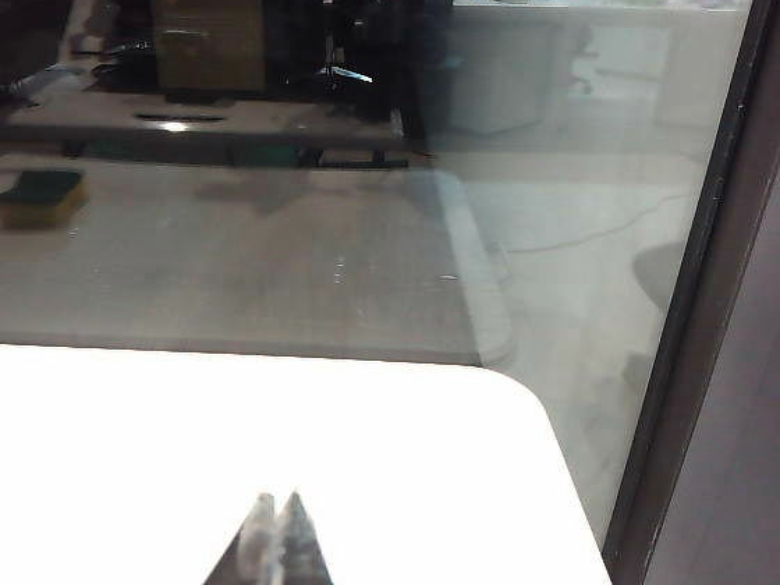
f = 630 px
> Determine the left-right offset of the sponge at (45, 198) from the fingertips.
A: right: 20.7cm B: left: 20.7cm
B
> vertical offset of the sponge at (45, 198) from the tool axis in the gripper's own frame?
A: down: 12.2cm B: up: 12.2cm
A
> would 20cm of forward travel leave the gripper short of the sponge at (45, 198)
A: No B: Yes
B
